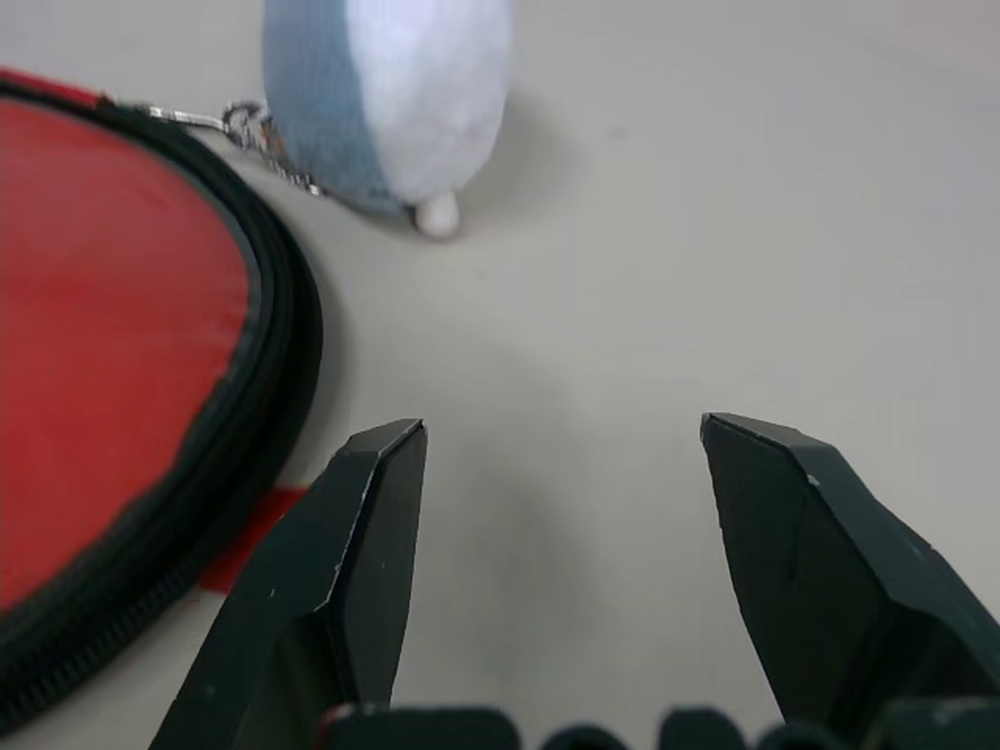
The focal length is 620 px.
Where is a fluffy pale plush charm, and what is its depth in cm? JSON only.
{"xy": [386, 89], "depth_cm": 14.4}
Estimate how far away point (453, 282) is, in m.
0.18
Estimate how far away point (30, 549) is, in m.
0.11
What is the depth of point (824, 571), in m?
0.07
